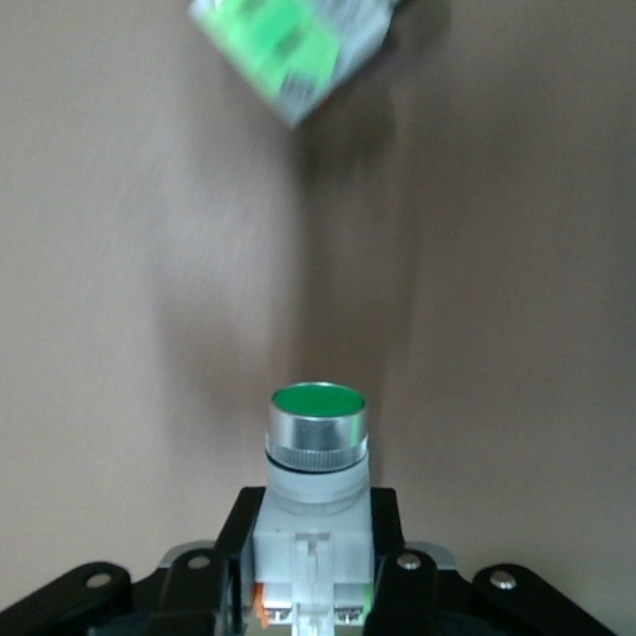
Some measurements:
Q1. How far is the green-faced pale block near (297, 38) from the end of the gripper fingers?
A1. ~5.2 inches

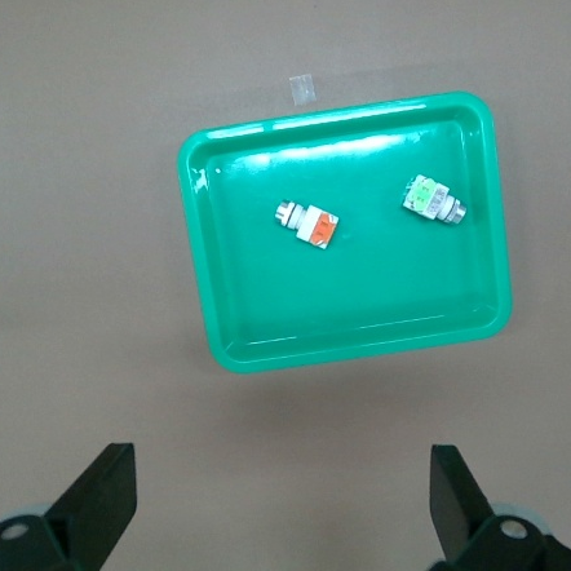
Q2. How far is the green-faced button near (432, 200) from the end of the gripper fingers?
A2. ~16.4 inches

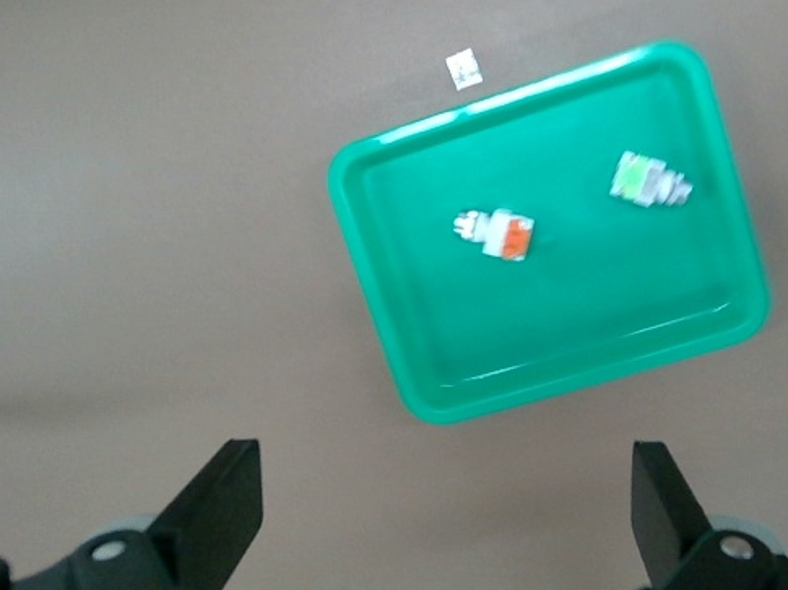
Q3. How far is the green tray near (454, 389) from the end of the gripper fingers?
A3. ~17.0 inches

